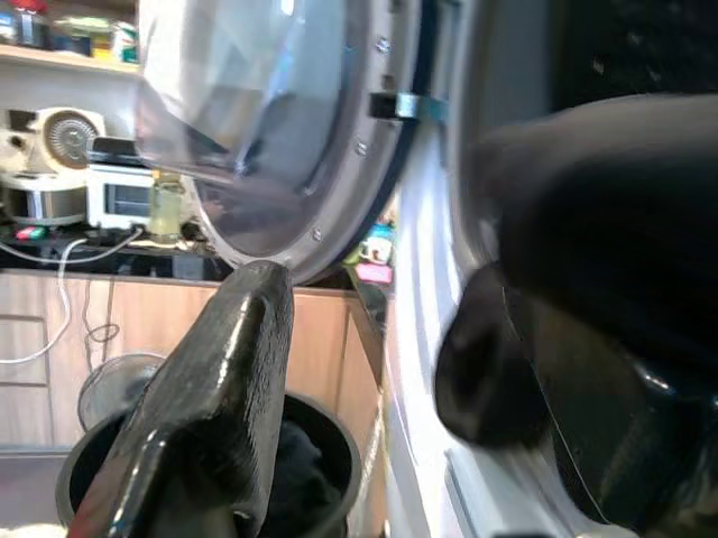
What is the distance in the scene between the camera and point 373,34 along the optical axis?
0.320 meters

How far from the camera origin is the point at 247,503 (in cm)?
6.5

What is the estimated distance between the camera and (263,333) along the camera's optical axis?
2.72 inches

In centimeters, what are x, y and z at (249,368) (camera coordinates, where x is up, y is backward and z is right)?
(-1.5, -6.2, -1.5)

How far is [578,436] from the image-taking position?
7.4 centimetres

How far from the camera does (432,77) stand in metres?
0.316

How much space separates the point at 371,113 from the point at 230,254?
277 millimetres

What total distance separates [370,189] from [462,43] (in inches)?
4.68

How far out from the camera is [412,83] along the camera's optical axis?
0.315 m

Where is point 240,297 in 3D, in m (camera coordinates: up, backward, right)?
(-0.006, -0.074, -0.019)

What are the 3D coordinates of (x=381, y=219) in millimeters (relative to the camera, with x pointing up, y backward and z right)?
(36, -373, 19)

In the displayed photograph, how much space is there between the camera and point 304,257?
411mm

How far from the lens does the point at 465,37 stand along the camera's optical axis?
29.3 cm

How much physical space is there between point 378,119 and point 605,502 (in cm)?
29.9

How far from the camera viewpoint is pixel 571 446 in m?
0.075
